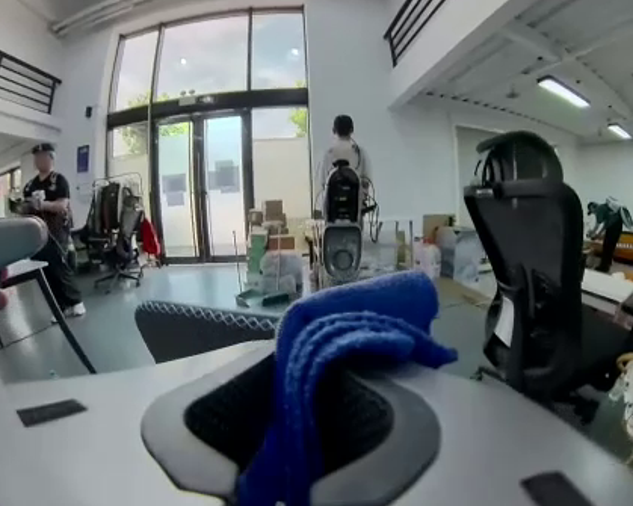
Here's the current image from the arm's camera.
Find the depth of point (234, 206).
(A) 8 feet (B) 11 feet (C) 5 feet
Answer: B
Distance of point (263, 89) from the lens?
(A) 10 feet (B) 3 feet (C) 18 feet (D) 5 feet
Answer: A
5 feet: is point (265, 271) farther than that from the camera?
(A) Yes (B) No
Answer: A
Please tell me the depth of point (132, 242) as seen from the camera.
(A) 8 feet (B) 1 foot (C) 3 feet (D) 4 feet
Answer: A
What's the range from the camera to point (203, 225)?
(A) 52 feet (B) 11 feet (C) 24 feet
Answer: B
